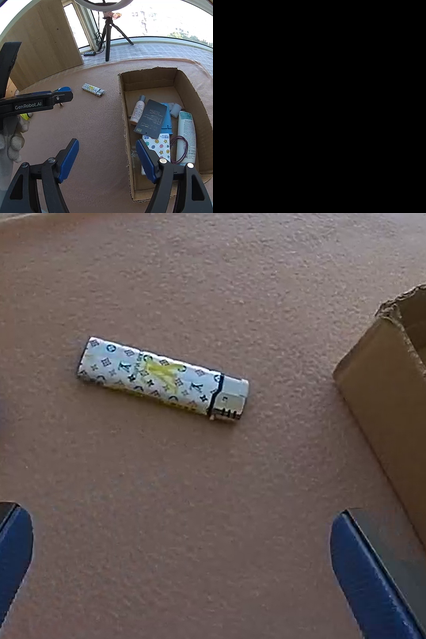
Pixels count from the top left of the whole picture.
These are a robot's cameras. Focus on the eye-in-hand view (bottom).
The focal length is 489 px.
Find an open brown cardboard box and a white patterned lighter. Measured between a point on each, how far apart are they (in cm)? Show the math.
Open brown cardboard box: at (398, 385), depth ~ 20.6 cm
White patterned lighter: at (165, 390), depth ~ 22.9 cm
Offset across the image ~ 10.6 cm
Depth offset = 22.9 - 20.6 = 2.3 cm
Straight-line distance = sqrt(offset across the image**2 + depth offset**2) = sqrt(10.6**2 + 2.3**2) = 10.8 cm
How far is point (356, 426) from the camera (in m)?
0.248
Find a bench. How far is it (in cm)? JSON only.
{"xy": [220, 251], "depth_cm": 29.0}
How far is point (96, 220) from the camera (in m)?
0.286
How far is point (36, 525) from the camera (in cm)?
19.9
